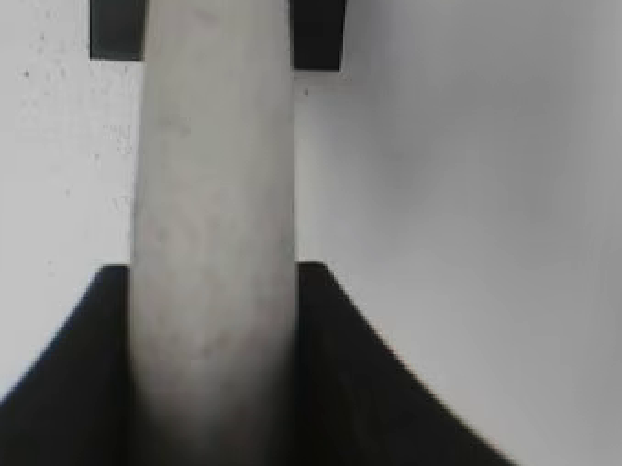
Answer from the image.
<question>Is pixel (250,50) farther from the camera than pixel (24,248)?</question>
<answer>No</answer>
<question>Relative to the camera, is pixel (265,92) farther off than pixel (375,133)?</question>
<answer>No</answer>
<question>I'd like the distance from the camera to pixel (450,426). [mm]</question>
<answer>Its depth is about 84 millimetres.</answer>
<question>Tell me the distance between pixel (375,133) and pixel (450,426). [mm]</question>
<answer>~215 millimetres</answer>
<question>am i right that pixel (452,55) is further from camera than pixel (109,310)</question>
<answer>Yes</answer>
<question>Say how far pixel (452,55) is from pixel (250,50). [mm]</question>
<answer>Roughly 197 millimetres.</answer>
